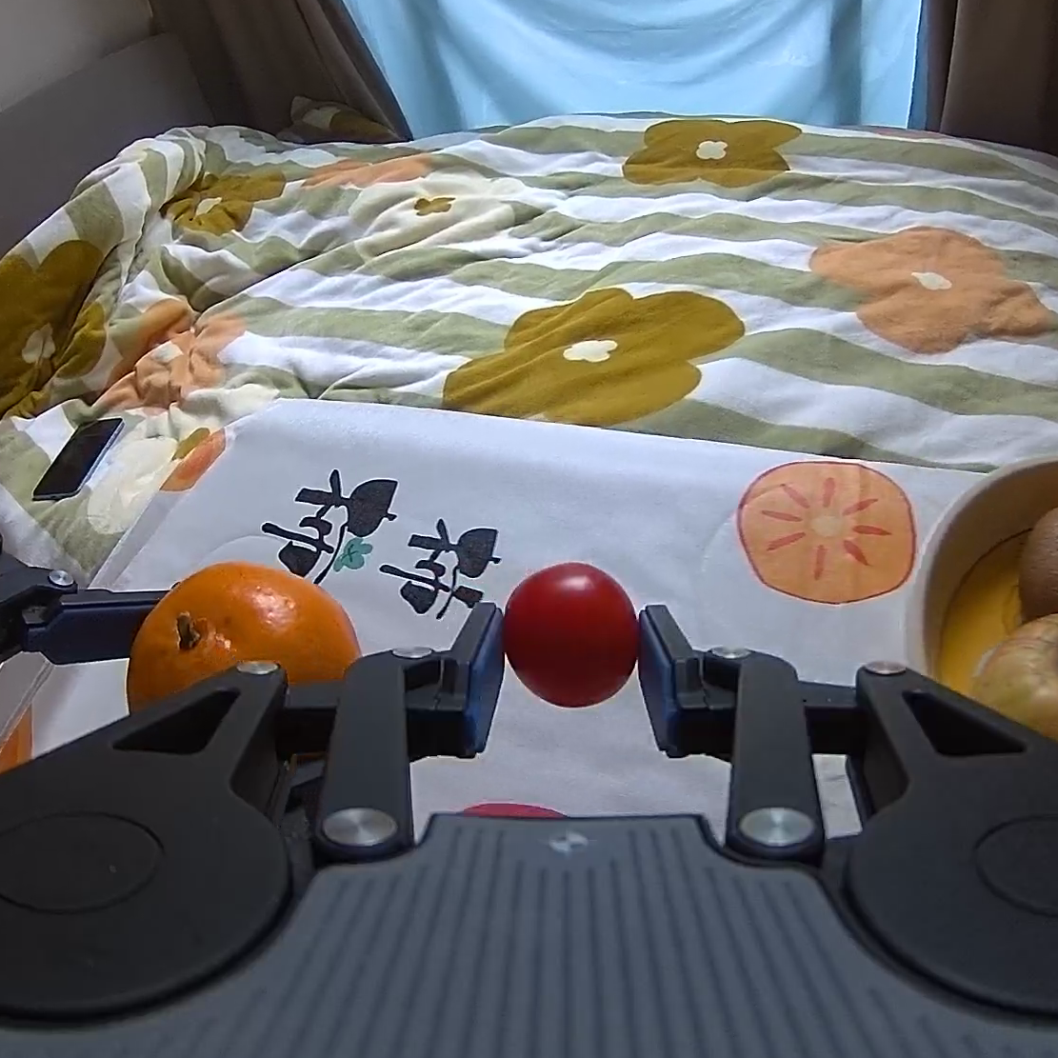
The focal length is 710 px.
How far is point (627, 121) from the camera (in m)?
1.158
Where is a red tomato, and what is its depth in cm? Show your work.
Pixel: (568, 630)
Edge pixels: (570, 563), (570, 707)
Apparent size = 707 - 563 = 144 px
Real size ≈ 2.9 cm
Distance = focal length × real size / apparent size = 710 × 2.9 / 144 = 14.3 cm
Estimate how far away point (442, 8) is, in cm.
135.2
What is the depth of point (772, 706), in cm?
8.2
